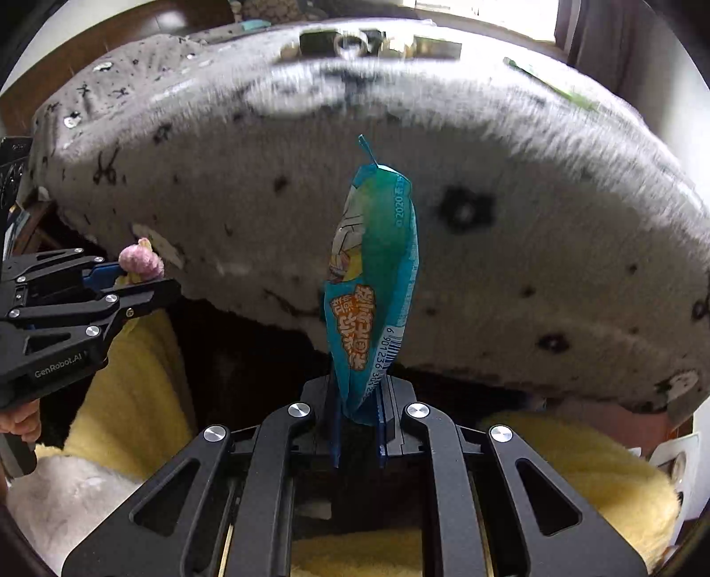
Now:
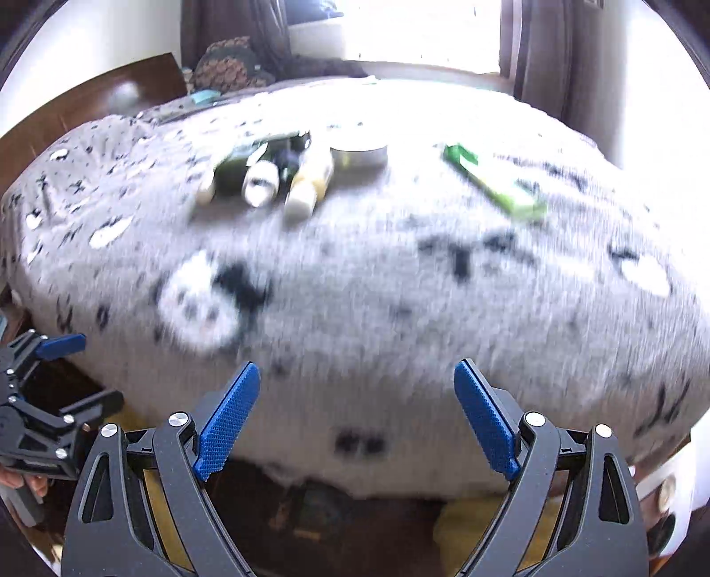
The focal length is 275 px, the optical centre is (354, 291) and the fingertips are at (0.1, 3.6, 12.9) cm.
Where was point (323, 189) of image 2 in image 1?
[411, 52]
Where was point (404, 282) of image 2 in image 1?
[496, 95]
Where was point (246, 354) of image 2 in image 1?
[353, 109]
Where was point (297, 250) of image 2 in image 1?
[398, 65]
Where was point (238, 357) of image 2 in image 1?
[343, 111]
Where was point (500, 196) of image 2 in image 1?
[562, 91]
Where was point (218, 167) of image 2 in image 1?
[305, 34]
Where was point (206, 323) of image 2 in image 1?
[306, 94]
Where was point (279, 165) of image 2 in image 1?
[367, 37]
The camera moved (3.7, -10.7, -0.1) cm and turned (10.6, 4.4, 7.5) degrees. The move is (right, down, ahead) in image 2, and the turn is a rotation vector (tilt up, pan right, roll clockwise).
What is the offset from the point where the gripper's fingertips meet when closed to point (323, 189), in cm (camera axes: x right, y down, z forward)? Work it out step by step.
In image 1: (411, 52)
Lens distortion: too large to triangulate
Estimated depth ≈ 22.5 cm
Right of the camera ≈ -2.6 cm
Down from the camera ≈ -8.9 cm
Offset = (right, down, depth) - fingertips = (-2.6, -8.9, 22.5) - (0.1, 3.6, 12.9) = (-2.7, -12.5, 9.6) cm
Would the fingertips close on that exact spot? no
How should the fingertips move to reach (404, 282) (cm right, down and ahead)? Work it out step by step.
In image 1: (496, 95)
Lens distortion: too large to triangulate
Estimated depth ≈ 15.4 cm
Right of the camera = (x - centre x) · depth / focal length = (404 - 354) · 15.4 / 275 = 2.8 cm
Down from the camera = (y - centre y) · depth / focal length = (282 - 291) · 15.4 / 275 = -0.5 cm
Offset = (right, down, depth) - fingertips = (2.8, -0.5, 15.4) - (0.1, 3.6, 12.9) = (2.7, -4.1, 2.5) cm
Would the fingertips close on that exact spot? no
